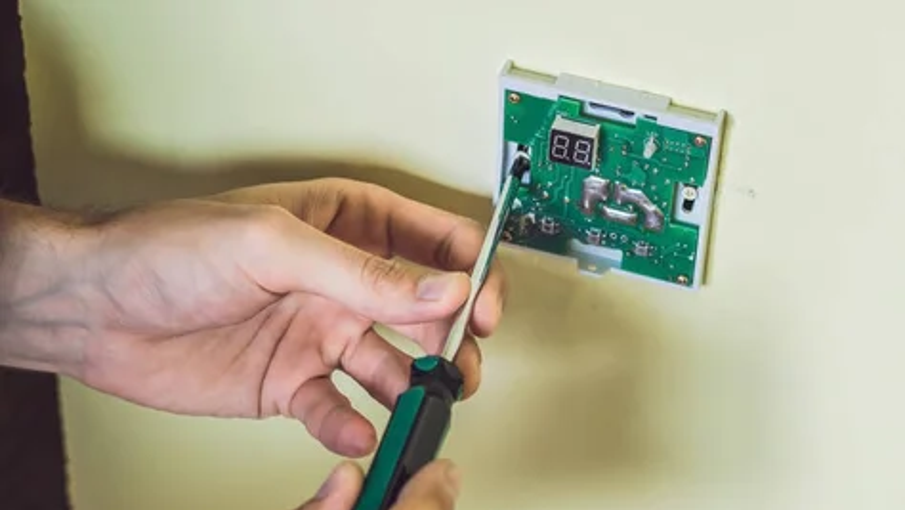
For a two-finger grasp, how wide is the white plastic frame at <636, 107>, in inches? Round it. Around 4in, I'd say.
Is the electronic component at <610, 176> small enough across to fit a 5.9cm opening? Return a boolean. False
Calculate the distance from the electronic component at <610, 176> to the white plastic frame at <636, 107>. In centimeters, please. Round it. Roughly 4cm in a straight line.
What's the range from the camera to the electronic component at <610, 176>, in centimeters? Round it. Close to 90cm.
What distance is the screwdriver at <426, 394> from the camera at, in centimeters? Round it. Its depth is about 85cm.
